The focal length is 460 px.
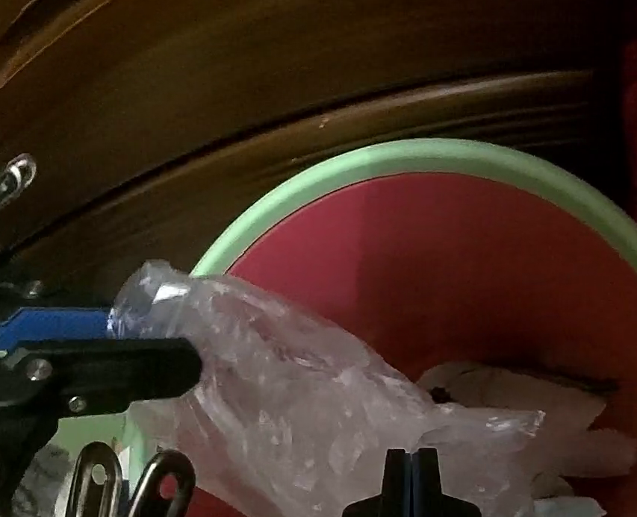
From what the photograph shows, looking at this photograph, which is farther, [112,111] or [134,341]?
[112,111]

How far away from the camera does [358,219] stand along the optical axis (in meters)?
0.197

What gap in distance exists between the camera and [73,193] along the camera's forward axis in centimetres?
23.5

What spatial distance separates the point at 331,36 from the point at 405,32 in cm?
2.9

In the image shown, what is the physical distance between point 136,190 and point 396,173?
0.139 m

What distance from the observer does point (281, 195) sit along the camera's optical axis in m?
0.191

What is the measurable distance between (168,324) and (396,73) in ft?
0.435

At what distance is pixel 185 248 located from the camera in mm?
270

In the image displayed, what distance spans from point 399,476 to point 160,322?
3.46 inches

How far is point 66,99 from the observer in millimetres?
190

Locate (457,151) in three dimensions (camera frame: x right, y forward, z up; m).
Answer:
(0.052, 0.171, 0.043)

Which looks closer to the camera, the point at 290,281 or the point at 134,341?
the point at 134,341

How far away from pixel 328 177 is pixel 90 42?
0.126 m

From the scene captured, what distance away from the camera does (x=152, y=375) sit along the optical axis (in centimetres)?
12.4

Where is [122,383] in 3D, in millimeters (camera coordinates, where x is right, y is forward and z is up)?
(-55, 116, -31)

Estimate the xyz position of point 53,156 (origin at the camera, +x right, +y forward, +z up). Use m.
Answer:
(-0.143, 0.215, 0.060)

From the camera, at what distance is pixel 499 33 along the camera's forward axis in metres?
0.163

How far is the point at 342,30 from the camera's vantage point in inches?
6.73

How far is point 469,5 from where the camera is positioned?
15.6 cm

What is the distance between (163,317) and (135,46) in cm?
11.9
